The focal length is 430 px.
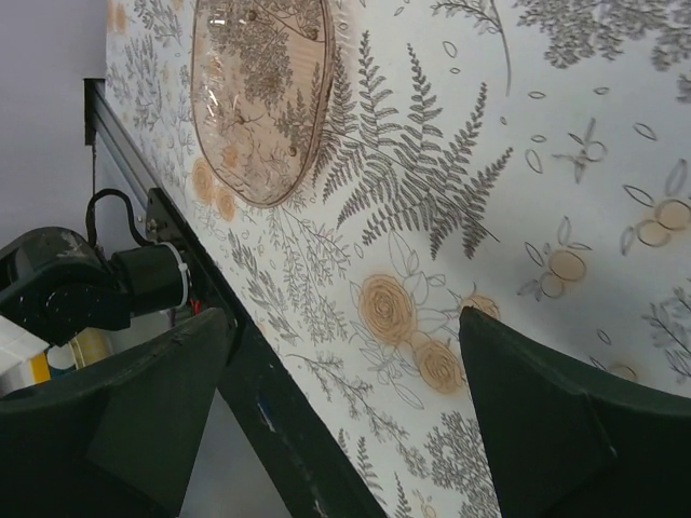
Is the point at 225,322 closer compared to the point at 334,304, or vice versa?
the point at 225,322

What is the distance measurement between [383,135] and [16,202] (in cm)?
60.7

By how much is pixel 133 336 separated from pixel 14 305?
35.0 cm

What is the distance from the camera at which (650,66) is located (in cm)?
12.8

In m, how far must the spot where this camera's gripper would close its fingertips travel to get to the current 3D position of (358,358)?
0.113

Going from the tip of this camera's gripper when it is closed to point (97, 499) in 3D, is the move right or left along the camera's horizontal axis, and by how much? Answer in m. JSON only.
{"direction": "left", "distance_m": 0.042}

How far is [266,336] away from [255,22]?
219mm

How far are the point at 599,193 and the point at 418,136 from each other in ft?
0.265

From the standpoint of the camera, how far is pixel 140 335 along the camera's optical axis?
23.33 inches

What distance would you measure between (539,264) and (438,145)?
6.7 centimetres

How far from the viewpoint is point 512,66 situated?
0.158 meters

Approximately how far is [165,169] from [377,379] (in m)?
0.305

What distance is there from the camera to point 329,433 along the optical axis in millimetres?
292

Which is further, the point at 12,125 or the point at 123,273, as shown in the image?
the point at 12,125

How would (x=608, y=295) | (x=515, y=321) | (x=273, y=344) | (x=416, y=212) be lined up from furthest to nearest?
(x=273, y=344), (x=416, y=212), (x=515, y=321), (x=608, y=295)

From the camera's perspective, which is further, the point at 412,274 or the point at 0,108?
the point at 0,108

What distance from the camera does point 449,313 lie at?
200mm

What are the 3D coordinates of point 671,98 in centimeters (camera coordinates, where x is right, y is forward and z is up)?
(9.8, 12.6, 5.0)

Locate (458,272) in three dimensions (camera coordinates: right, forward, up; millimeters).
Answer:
(51, 192, -4)

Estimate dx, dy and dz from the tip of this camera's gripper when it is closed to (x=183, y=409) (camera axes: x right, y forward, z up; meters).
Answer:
(-0.041, -0.040, -0.019)

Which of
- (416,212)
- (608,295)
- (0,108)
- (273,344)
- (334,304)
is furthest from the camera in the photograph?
(0,108)

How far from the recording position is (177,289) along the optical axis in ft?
1.267

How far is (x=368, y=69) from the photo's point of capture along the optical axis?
0.682 ft

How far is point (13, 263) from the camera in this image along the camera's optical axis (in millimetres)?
313

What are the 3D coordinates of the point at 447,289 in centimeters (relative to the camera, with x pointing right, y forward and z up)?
(4.8, 19.9, -1.2)

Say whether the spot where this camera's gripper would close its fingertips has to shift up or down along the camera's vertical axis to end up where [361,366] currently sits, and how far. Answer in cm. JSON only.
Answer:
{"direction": "down", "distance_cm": 4.2}

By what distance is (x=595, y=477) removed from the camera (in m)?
0.068
